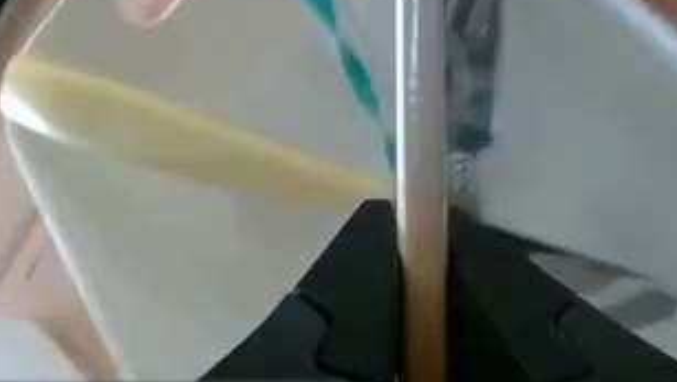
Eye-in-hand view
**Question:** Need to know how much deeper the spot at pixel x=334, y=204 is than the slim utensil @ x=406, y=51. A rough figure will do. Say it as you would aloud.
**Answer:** Four inches

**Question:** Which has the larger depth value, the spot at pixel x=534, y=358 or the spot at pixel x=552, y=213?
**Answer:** The spot at pixel x=552, y=213

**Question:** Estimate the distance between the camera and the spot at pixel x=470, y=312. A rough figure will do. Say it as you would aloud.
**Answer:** Three inches

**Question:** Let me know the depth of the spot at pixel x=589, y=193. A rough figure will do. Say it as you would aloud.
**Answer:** Eight inches

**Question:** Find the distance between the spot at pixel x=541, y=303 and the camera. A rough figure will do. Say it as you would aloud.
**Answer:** Three inches

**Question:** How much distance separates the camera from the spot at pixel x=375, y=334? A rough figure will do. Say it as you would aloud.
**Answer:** Three inches

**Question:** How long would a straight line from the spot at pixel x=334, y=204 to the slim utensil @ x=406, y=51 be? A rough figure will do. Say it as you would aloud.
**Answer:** Four inches

